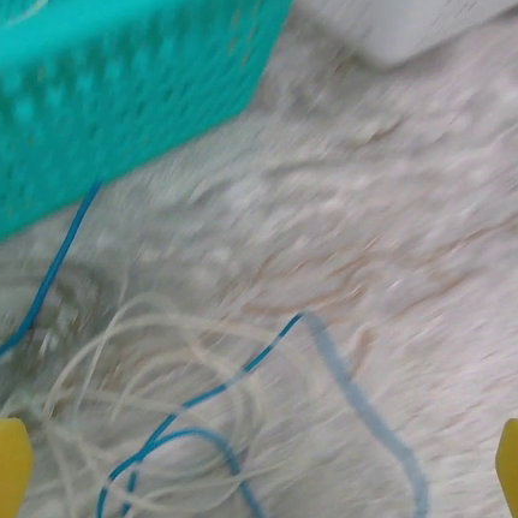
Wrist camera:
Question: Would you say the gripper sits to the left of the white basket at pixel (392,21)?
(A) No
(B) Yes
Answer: (B) Yes

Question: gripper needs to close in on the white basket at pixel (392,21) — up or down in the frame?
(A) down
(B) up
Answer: (B) up

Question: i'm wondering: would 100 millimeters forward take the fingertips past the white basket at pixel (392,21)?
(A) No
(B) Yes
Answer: (A) No

